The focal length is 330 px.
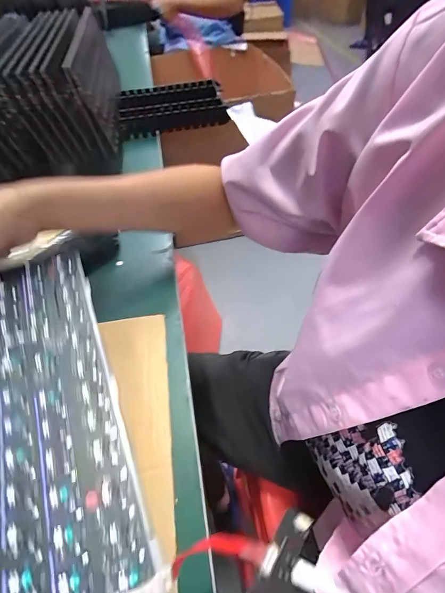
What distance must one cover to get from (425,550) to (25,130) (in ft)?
1.99

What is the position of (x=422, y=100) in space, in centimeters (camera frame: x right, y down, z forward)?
(10.9, -10.6, 18.0)

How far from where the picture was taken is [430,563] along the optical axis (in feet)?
0.57

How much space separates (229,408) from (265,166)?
345 mm

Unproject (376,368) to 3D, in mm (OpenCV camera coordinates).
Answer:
(101, 47, 218)

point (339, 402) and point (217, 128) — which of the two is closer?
point (339, 402)

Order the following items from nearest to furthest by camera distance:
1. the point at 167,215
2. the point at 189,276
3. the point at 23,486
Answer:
the point at 23,486 < the point at 167,215 < the point at 189,276

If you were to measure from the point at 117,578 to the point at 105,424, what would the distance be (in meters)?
0.08

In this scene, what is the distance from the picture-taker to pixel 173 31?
4.230 feet

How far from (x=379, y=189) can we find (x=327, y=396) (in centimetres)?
15.4

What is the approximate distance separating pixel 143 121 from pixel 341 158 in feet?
1.44

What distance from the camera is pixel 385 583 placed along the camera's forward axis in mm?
195

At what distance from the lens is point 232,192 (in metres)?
0.30

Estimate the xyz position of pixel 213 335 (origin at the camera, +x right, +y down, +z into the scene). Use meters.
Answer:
(-0.028, 0.117, 1.006)

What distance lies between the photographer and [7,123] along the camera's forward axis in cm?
45.0

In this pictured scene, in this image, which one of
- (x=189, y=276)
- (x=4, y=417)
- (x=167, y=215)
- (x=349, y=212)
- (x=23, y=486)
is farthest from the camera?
(x=189, y=276)

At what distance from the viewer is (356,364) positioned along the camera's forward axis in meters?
0.23

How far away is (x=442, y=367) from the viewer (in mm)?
187

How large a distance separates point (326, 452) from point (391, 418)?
0.08 metres

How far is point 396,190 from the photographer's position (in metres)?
0.19

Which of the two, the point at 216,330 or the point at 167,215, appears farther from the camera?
the point at 216,330

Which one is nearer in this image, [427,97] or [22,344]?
[427,97]

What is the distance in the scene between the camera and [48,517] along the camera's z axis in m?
0.17
